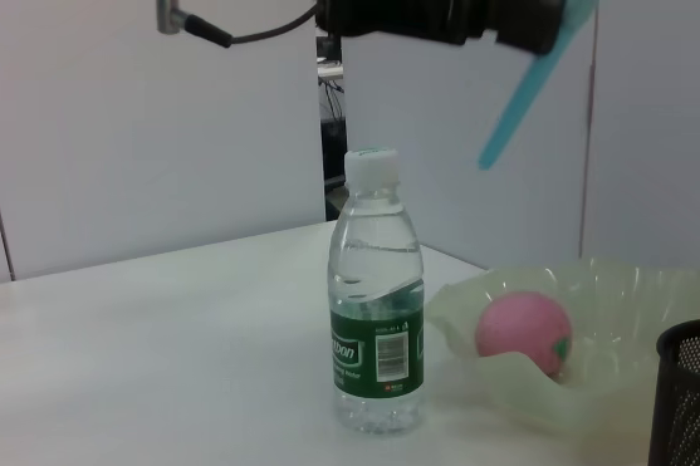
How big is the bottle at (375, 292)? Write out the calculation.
Real size ≈ 17.6 cm
Edge pixels: (375, 150), (375, 432)
Apparent size = 432 − 150 = 282 px
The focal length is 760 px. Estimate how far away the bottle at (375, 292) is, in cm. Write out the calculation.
Depth = focal length × real size ÷ apparent size = 760 × 17.6 ÷ 282 = 47.4 cm
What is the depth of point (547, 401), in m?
0.45
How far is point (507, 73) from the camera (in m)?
0.68
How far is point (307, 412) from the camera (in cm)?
52.0
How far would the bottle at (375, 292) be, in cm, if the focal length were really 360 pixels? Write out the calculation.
Depth = focal length × real size ÷ apparent size = 360 × 17.6 ÷ 282 = 22.5 cm
